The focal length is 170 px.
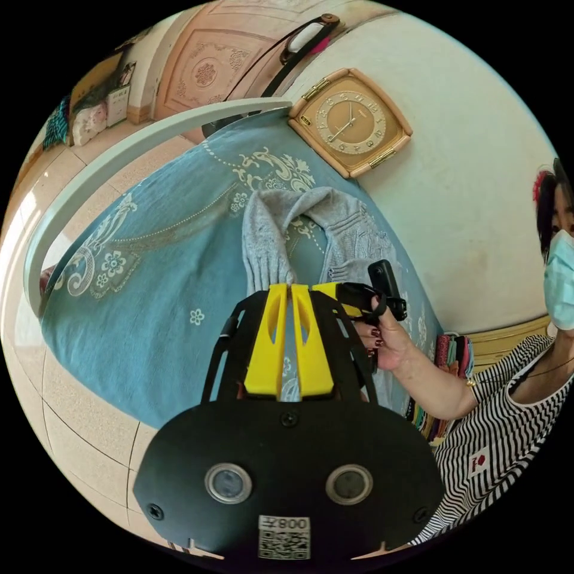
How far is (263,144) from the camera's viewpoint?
0.344m

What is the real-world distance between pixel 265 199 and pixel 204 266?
0.175 m

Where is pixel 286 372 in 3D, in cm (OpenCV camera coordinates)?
(-0.6, 14.7, 27.9)

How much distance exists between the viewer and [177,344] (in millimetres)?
196

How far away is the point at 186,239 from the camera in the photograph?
224mm

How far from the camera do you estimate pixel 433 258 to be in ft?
2.556

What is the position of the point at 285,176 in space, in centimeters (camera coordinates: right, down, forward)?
(-1.2, -29.3, 37.2)

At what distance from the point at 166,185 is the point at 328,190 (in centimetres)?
37.9

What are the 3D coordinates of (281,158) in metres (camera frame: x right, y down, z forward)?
(-0.023, -0.366, 0.376)

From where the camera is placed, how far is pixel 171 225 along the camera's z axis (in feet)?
0.692

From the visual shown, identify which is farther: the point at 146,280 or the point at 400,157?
the point at 400,157

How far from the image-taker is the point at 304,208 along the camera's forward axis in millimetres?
348

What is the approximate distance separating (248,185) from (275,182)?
0.261ft

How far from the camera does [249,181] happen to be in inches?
12.01

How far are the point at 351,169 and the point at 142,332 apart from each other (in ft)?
2.520

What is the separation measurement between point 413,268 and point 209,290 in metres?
1.111

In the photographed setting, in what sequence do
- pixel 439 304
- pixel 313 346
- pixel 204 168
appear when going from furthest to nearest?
pixel 439 304 > pixel 204 168 > pixel 313 346

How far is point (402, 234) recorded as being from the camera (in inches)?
30.07

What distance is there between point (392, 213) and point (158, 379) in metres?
1.008

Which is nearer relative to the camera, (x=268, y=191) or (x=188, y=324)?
(x=188, y=324)

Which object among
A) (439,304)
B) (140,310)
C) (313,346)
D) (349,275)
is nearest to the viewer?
(313,346)

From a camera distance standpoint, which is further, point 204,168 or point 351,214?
point 351,214

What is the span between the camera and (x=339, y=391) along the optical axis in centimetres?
6.0
